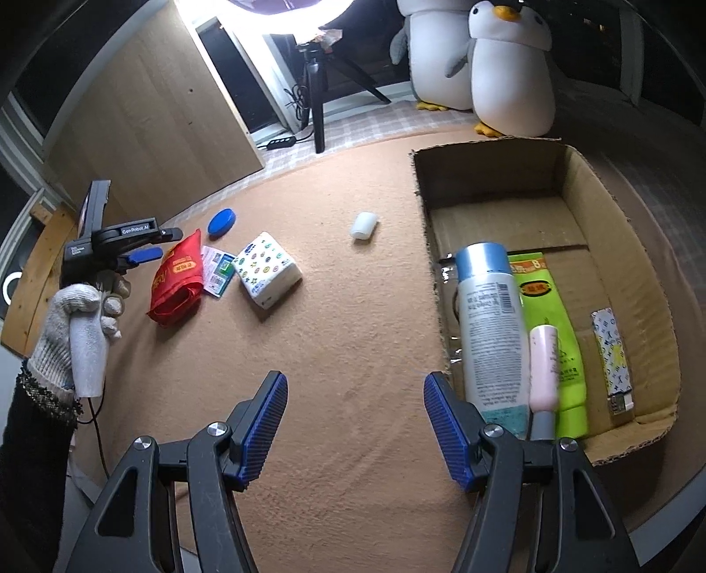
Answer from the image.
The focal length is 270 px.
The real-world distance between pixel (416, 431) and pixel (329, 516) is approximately 0.096 meters.
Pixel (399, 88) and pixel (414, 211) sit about 0.362 meters from each other.
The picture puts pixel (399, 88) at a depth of 0.409 meters.
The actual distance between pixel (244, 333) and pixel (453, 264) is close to 0.213 meters.
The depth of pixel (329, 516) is 0.162 meters.
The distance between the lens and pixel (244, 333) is 0.266 meters.
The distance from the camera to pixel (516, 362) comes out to 0.141 meters.
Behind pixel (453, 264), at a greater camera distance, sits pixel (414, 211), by 0.047 meters.
